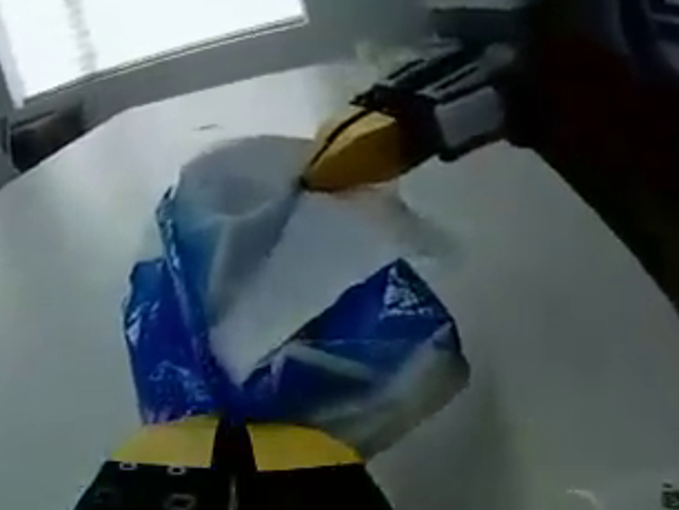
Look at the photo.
deeper of point (231, 76) and point (391, 482): point (231, 76)
deeper of point (382, 422) and point (400, 16): point (400, 16)
sensor-to-point (180, 32) distance: 2.05 m
3D dist point (382, 422) to point (400, 16): 2.14 m
point (83, 43) distance to camera: 2.07 m
